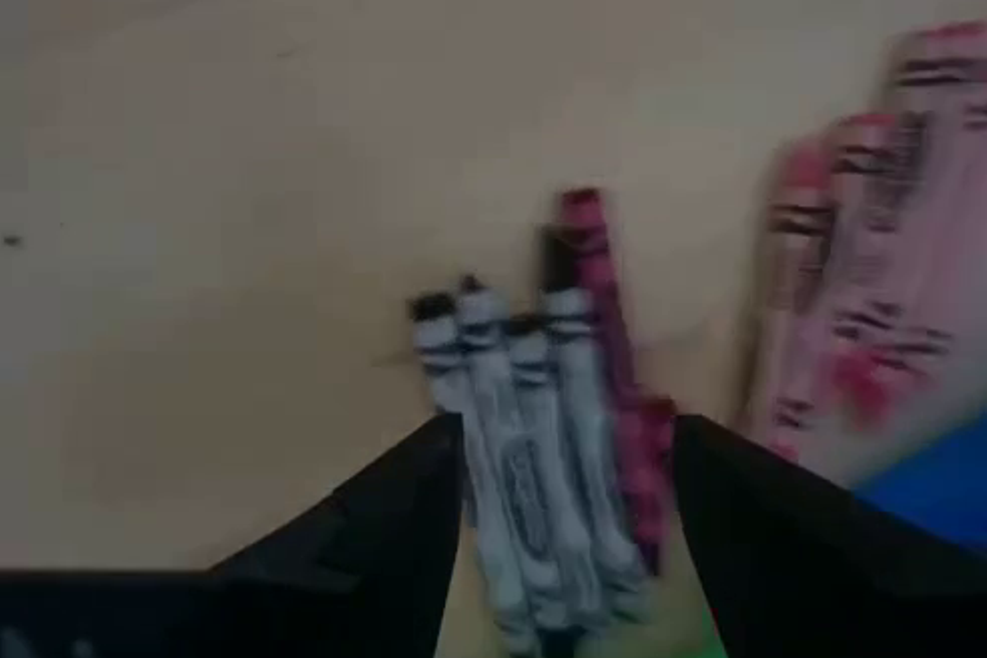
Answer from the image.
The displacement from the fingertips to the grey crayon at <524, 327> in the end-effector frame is 0.8 centimeters to the left, 1.0 centimeters up and 3.2 centimeters forward.
